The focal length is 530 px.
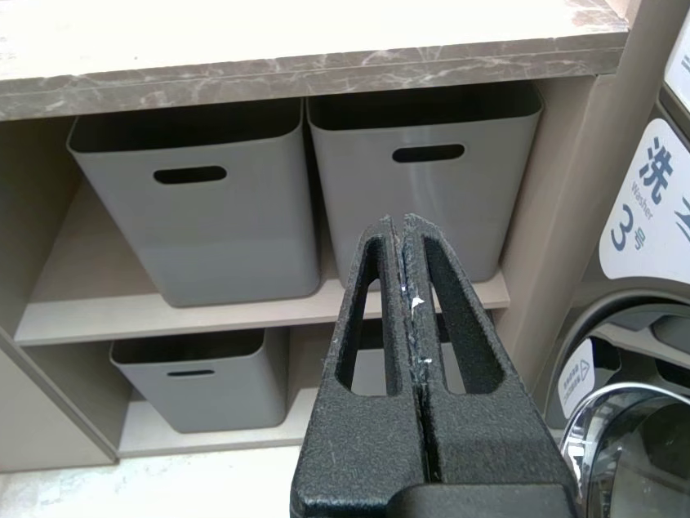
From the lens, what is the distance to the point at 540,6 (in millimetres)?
443

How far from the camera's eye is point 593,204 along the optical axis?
538mm

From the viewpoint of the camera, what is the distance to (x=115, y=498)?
103.5 cm

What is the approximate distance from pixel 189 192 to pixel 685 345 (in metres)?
0.58

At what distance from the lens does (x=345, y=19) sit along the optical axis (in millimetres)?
446

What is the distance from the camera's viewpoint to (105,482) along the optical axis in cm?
105.7

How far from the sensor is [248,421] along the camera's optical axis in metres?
1.04

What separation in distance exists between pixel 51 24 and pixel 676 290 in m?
0.56

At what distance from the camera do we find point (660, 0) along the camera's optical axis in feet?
1.25

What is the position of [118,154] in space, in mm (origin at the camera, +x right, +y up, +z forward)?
(-234, 108, 548)

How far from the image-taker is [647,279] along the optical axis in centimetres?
39.5

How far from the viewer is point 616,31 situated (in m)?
0.41

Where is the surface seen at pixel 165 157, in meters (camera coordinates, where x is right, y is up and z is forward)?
(-0.187, 0.106, 0.551)

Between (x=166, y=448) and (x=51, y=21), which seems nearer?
(x=51, y=21)

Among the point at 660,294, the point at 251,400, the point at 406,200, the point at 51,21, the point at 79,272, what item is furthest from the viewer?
the point at 251,400

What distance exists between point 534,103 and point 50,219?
2.500 ft

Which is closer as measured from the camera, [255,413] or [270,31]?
[270,31]

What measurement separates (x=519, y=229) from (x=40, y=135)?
0.76m

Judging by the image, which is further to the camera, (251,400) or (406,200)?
(251,400)

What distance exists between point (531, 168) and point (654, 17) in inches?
9.27

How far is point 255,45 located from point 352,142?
0.534 ft

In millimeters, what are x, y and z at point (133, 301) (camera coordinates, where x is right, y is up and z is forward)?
(-316, -63, 795)

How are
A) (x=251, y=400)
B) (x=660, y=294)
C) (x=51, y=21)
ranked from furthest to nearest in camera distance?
1. (x=251, y=400)
2. (x=51, y=21)
3. (x=660, y=294)
